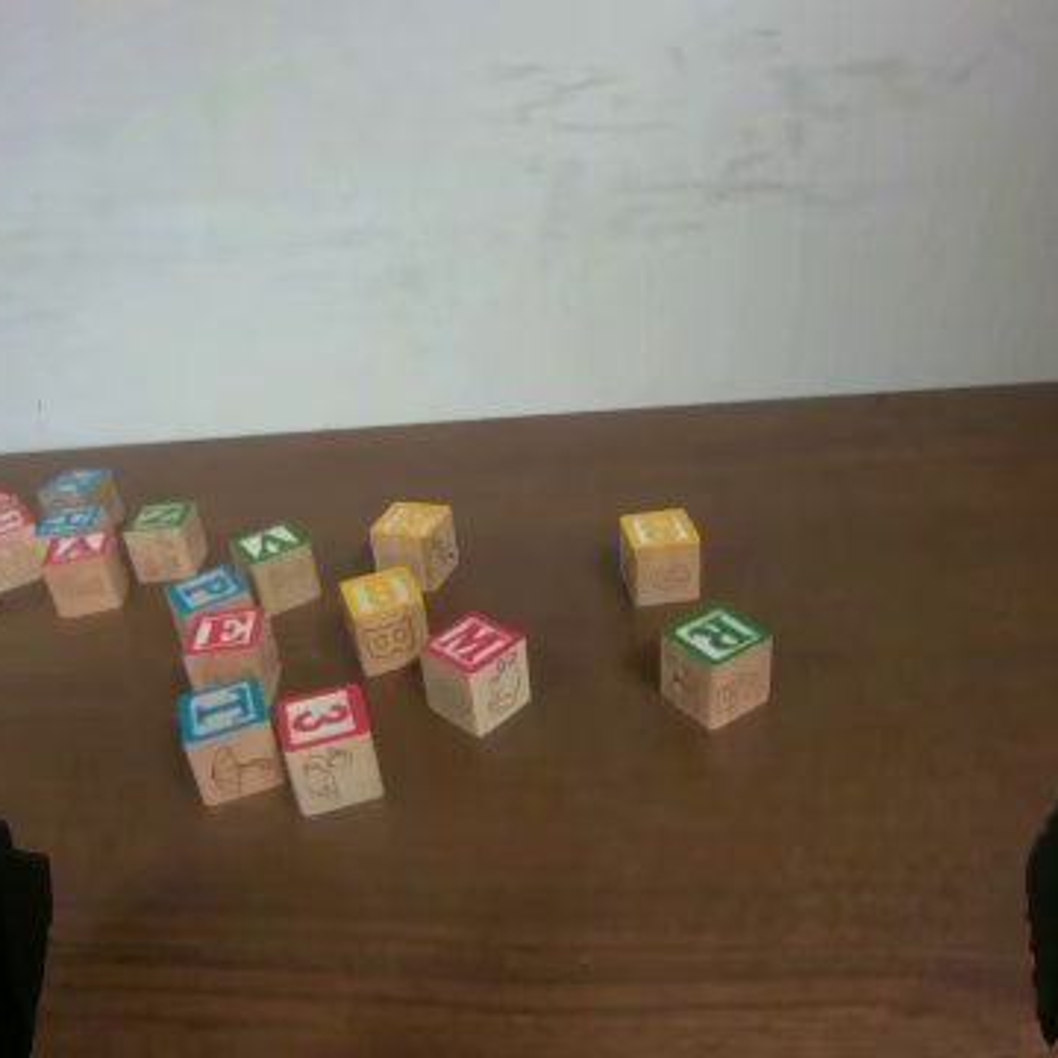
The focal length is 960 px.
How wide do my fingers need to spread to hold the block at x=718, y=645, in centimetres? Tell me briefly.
Side to side, the width of the block at x=718, y=645 is about 3.8 cm.
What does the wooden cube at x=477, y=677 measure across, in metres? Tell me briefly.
Measured across, the wooden cube at x=477, y=677 comes to 0.039 m.
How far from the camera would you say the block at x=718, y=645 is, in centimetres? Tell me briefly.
The block at x=718, y=645 sits 34.7 cm from the camera.
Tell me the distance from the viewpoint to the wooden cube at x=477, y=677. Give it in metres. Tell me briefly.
The wooden cube at x=477, y=677 has a depth from the camera of 0.352 m.
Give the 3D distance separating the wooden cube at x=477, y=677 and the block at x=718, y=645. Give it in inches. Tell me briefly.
The distance from the wooden cube at x=477, y=677 to the block at x=718, y=645 is 3.5 in.
